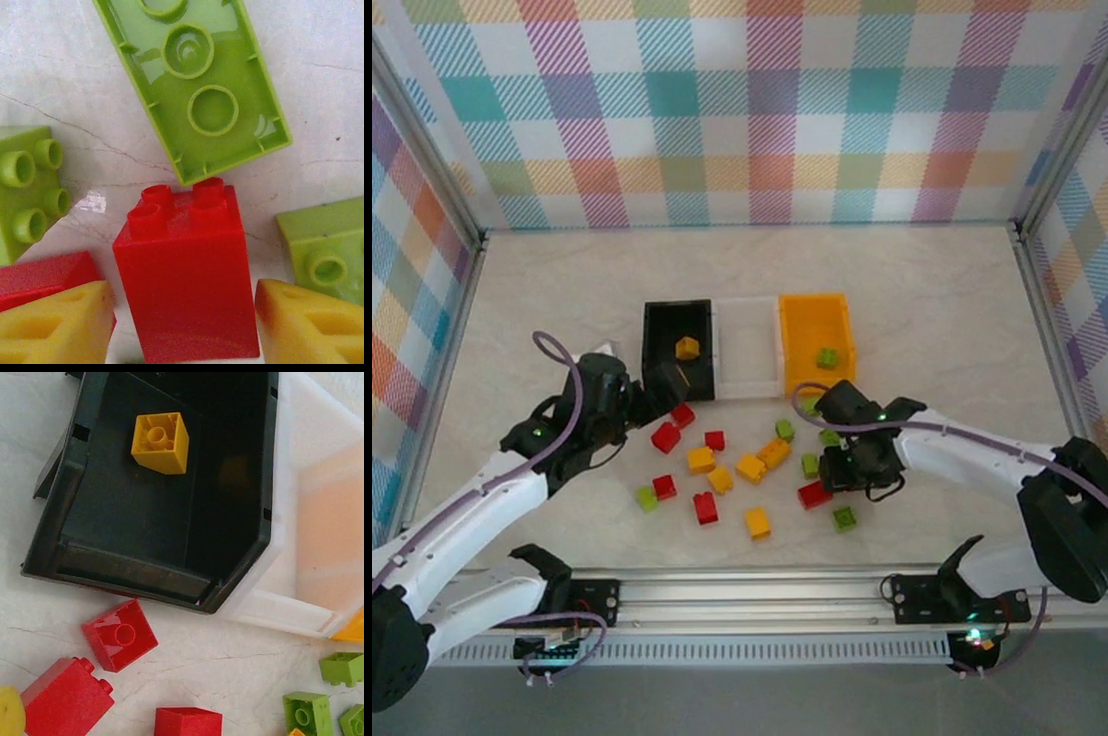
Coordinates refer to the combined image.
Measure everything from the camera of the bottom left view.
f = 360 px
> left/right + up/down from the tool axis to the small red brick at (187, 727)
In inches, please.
Move 0.3 in left and 4.2 in down to align with the small red brick at (187, 727).
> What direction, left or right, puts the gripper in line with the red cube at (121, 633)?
For the red cube at (121, 633), it's left.
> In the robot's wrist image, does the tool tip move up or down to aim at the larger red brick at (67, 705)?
Down in the wrist-cam view.
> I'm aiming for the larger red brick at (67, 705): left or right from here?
I'm going with left.
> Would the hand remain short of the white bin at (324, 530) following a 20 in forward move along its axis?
No
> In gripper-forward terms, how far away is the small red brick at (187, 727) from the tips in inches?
3.2 in along the approach axis.
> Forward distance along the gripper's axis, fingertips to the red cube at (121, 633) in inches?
Looks like 4.1 in.
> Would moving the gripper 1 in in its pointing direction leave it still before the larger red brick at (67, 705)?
Yes
